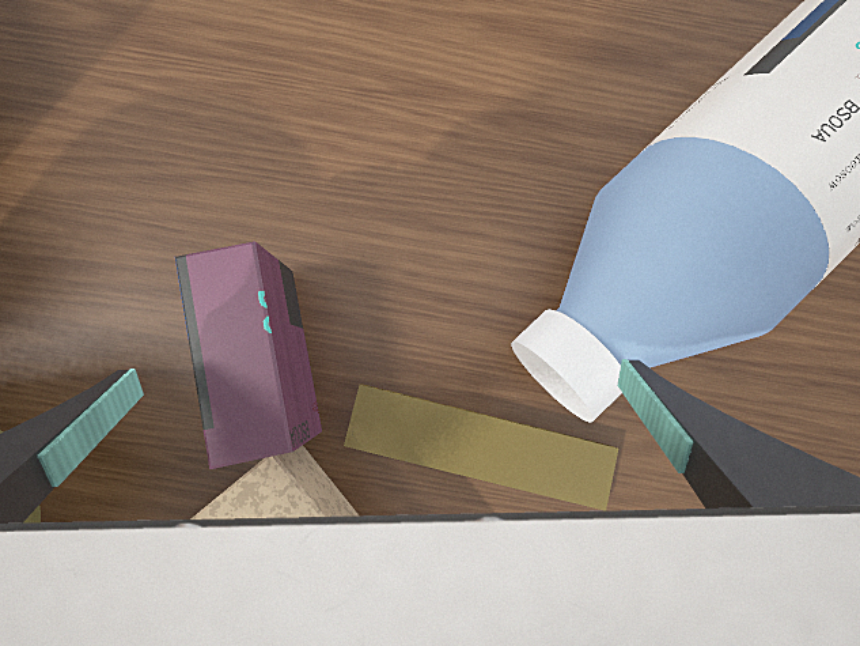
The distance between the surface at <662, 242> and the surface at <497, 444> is 8 cm.
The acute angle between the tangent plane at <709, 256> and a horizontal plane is 27°.
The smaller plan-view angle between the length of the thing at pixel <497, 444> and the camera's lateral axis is 14°.
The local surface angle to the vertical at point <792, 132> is 73°.
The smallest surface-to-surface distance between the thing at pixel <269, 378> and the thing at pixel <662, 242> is 6 cm.
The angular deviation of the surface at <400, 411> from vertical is 90°.
